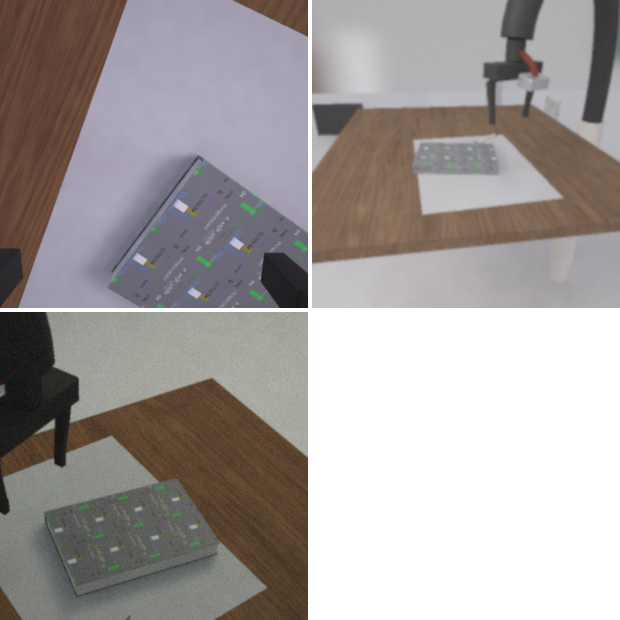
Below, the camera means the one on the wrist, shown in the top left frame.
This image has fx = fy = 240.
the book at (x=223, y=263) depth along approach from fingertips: 0.10m
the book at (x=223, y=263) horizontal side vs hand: right
